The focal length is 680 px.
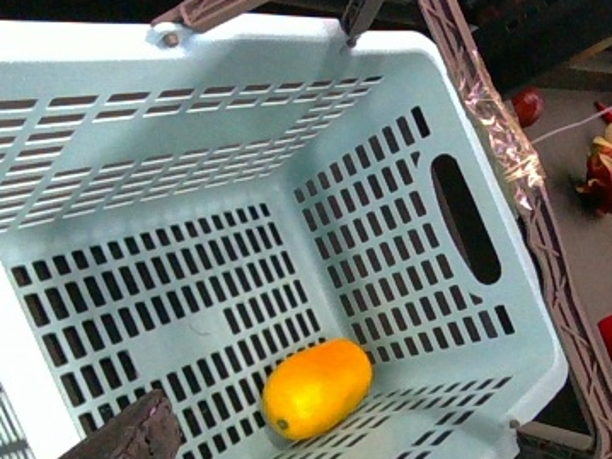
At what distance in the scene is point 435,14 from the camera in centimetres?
30.0

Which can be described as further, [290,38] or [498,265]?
[498,265]

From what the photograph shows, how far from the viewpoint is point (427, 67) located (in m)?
0.513

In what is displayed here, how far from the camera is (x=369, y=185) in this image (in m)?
0.576

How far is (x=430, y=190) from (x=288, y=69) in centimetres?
17.8

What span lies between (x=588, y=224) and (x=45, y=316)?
920mm

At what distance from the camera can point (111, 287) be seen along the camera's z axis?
0.488 meters

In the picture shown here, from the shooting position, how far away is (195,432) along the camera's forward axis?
492mm

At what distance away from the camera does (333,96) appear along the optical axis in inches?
19.87

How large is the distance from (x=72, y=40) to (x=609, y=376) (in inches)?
10.75

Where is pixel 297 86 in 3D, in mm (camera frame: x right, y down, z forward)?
(-4, -91, 451)

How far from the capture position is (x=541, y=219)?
28.6cm

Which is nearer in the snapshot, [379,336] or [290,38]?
[290,38]

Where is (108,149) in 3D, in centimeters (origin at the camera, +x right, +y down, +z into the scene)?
(-10.8, -4.3, 39.6)

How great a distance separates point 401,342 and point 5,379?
1.297 ft

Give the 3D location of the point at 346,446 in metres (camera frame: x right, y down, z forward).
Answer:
(0.030, 0.157, 0.481)

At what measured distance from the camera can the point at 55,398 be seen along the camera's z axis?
0.796 feet

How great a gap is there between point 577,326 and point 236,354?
0.309 meters

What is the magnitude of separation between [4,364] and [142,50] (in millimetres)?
159

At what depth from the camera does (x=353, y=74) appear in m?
0.481
